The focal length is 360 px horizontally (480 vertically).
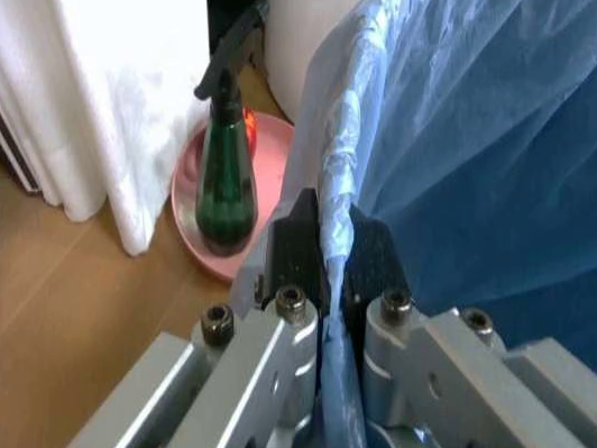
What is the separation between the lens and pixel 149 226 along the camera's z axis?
44.9 cm

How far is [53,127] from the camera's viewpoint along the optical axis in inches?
14.45

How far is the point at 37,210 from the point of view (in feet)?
1.502

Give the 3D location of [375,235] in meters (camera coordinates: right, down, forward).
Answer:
(0.024, 0.002, 0.113)

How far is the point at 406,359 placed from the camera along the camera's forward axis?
3.38 inches

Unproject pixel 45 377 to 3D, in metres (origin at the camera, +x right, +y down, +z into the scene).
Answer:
(-0.273, 0.124, 0.387)

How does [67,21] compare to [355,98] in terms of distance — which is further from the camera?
[67,21]

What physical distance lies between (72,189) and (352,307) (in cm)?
43.6

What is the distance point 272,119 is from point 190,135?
12.3 cm

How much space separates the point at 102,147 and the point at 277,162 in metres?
0.257

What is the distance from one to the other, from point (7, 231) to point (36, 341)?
12.2 cm

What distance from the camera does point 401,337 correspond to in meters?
0.088

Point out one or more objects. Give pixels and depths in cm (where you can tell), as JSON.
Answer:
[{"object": "pink round tray", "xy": [189, 210], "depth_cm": 47.5}, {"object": "bin", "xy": [497, 142]}, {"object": "dark green spray bottle", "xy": [227, 175], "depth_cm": 39.6}]

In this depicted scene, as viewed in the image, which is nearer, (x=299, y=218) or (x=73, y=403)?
(x=299, y=218)

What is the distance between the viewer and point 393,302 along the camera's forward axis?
9.2 cm

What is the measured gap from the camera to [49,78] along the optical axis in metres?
0.332

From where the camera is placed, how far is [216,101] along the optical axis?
34.3 centimetres

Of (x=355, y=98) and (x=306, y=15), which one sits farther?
(x=306, y=15)
